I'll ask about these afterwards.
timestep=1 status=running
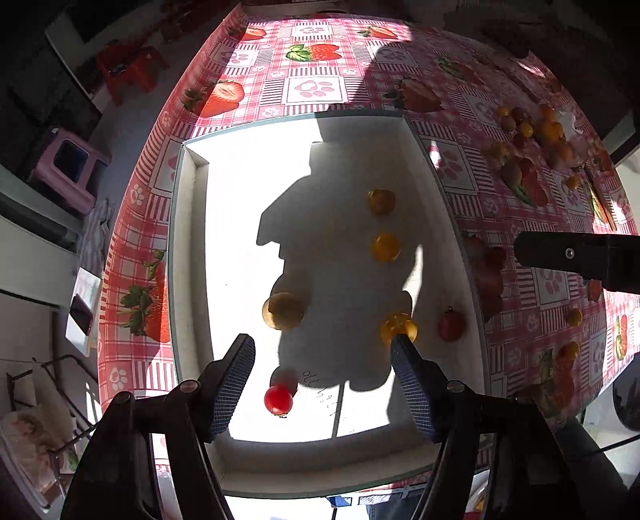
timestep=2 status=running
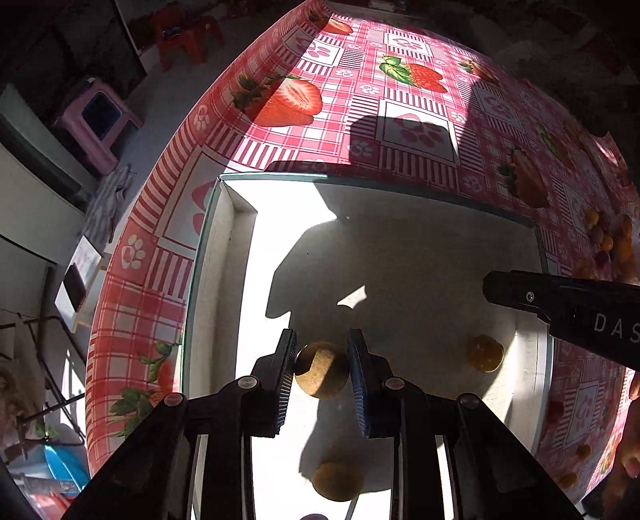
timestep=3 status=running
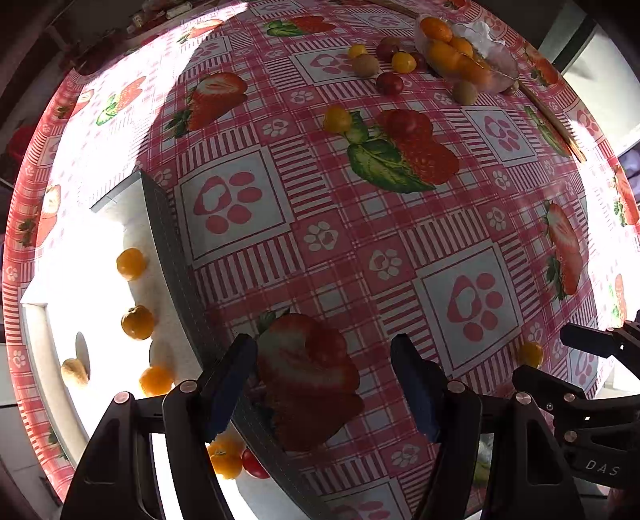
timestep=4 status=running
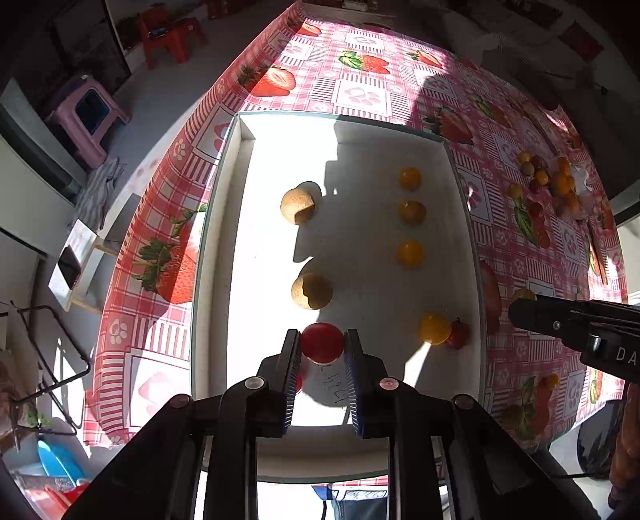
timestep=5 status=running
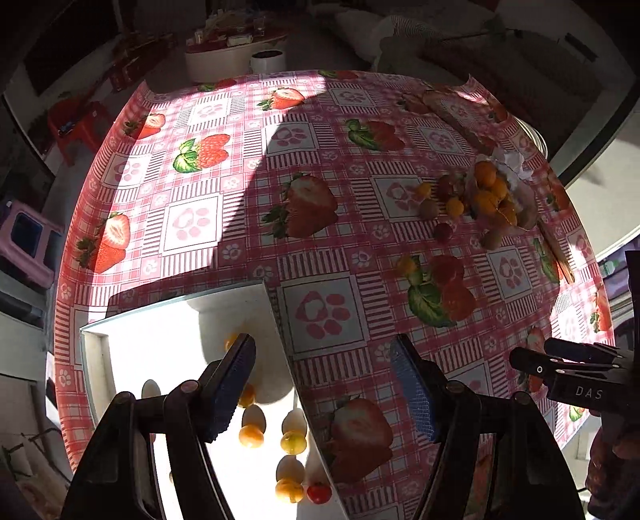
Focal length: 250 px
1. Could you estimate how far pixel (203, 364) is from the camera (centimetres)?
18.9 centimeters
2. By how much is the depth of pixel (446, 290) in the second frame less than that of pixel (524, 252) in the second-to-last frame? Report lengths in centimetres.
8.5 centimeters
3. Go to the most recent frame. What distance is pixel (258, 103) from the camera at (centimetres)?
33.6 centimeters
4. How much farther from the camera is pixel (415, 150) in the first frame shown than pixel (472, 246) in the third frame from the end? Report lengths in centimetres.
4.1 centimeters
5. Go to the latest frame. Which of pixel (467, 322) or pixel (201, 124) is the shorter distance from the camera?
pixel (467, 322)
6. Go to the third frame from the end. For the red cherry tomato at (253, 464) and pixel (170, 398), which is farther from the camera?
the red cherry tomato at (253, 464)
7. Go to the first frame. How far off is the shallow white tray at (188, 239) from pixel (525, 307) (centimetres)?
31.7 centimeters
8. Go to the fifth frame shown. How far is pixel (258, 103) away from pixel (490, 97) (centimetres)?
52.6 centimeters
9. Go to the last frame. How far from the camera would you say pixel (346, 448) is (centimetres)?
17.7 centimeters
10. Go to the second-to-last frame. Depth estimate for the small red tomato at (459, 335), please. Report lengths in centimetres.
17.1 centimeters
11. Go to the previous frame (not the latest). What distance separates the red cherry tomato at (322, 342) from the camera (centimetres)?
11.2 centimeters
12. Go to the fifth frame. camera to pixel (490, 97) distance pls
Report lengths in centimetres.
37.3 centimeters
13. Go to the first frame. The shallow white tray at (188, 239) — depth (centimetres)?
18.5 centimeters
